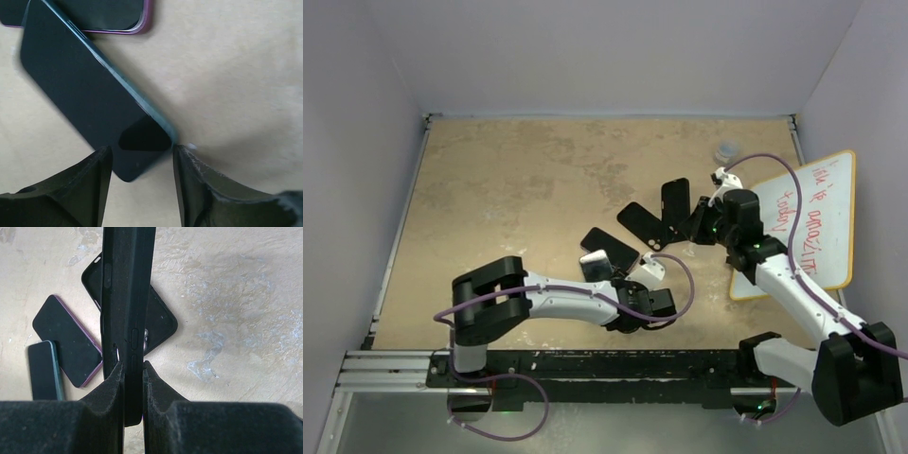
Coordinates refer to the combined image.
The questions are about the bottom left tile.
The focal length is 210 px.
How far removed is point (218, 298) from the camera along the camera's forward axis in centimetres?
23.7

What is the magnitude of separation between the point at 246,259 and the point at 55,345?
0.916 feet

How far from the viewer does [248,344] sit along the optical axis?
226 mm

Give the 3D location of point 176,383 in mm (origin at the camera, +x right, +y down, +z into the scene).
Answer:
(29, 53, 252)

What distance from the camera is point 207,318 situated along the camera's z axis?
0.241 meters

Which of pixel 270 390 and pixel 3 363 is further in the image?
pixel 3 363

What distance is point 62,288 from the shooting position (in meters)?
0.316

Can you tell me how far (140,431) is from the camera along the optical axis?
0.267 meters

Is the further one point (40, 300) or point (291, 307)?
point (40, 300)

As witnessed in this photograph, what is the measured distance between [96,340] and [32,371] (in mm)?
128

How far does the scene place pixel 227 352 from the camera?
23.3cm

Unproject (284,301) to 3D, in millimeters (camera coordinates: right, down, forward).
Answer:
(133, -40, 216)

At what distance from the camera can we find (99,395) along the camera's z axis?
8.2cm

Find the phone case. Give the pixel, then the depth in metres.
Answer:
(128, 298), 0.107 metres

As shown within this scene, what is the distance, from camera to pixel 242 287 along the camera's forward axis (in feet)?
0.752

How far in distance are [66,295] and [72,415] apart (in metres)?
0.314

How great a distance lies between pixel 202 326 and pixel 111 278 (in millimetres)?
123

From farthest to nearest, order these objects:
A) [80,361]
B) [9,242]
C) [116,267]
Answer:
[9,242] → [80,361] → [116,267]
